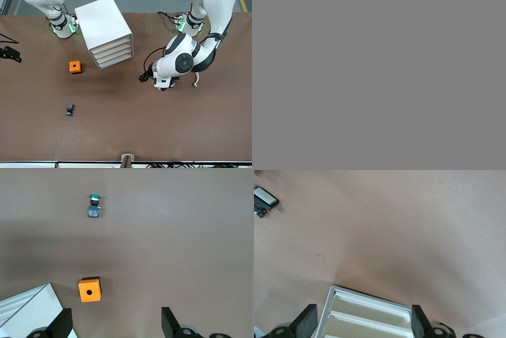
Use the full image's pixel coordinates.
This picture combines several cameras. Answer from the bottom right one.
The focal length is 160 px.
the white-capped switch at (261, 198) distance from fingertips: 331 mm.
